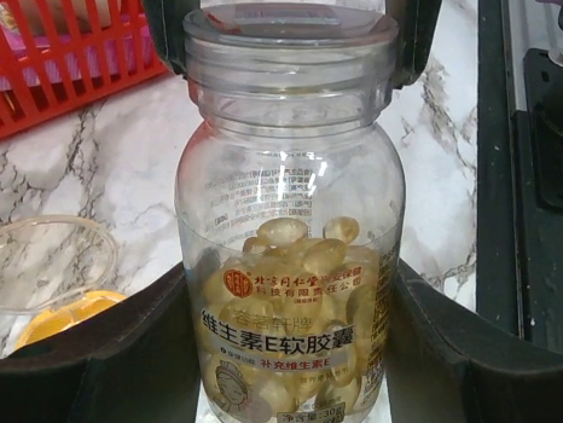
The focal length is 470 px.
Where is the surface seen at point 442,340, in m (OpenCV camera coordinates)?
(0.028, 0.022, 0.080)

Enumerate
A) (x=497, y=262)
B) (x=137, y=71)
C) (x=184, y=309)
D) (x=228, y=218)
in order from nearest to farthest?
(x=228, y=218), (x=184, y=309), (x=497, y=262), (x=137, y=71)

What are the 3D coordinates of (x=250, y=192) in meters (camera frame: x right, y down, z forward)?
(-0.005, -0.003, 0.086)

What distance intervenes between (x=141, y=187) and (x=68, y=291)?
88mm

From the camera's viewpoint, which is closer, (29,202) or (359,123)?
(359,123)

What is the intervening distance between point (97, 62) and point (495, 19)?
1.337ft

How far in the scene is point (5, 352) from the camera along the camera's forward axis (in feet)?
0.925

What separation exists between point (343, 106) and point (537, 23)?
1.738 ft

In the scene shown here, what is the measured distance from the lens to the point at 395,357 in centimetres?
11.3

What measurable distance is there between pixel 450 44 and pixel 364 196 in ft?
1.436

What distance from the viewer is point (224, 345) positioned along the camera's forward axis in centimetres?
10.2

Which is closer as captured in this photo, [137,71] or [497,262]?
[497,262]

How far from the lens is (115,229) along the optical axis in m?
0.330

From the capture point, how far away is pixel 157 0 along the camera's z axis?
80 millimetres

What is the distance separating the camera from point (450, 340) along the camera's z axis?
8.0 cm

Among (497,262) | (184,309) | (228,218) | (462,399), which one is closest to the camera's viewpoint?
(462,399)

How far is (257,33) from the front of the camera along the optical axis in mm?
75

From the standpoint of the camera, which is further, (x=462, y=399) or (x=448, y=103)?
(x=448, y=103)

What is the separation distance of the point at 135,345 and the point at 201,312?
0.020 m

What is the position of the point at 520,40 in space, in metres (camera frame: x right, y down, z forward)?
(0.250, -0.179, 0.473)

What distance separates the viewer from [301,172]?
0.084 m

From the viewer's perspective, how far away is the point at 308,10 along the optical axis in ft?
0.307

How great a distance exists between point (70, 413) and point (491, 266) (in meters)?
0.314
